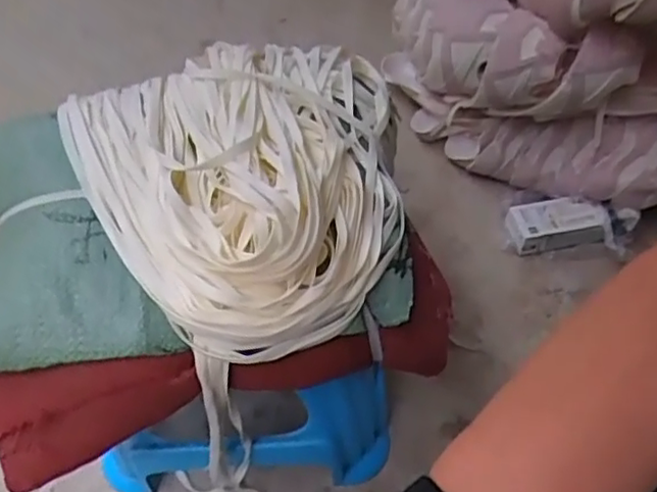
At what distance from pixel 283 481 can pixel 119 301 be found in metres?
0.339

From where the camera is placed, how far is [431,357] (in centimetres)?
54.4

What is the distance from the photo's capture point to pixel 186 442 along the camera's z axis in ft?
2.041

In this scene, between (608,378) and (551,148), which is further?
(551,148)

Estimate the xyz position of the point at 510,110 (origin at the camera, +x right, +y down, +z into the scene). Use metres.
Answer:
(0.241, -0.179, 0.870)

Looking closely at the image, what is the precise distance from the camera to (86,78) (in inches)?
41.22

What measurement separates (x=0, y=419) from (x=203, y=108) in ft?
0.914

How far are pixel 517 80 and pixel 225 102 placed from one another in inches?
17.03

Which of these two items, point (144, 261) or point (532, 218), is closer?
point (144, 261)

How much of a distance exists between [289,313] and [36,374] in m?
0.184

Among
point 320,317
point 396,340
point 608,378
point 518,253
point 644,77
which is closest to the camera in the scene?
point 608,378

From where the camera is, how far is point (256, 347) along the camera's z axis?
0.453 metres

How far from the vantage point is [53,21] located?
101.8 centimetres

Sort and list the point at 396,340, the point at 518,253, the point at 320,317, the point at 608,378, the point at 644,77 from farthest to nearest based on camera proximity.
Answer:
the point at 518,253, the point at 644,77, the point at 396,340, the point at 320,317, the point at 608,378

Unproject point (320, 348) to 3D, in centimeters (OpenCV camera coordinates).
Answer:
(-0.6, 7.4, 47.4)

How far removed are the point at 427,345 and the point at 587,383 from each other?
25.0 cm

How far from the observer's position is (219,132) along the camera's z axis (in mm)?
510

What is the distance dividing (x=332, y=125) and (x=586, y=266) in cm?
51.1

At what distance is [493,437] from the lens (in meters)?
0.301

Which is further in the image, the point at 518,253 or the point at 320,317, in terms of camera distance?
the point at 518,253

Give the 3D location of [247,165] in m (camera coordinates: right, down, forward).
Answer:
(-0.057, -0.056, 0.461)

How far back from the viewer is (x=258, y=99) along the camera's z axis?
522 mm

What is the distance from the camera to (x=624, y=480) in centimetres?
28.9
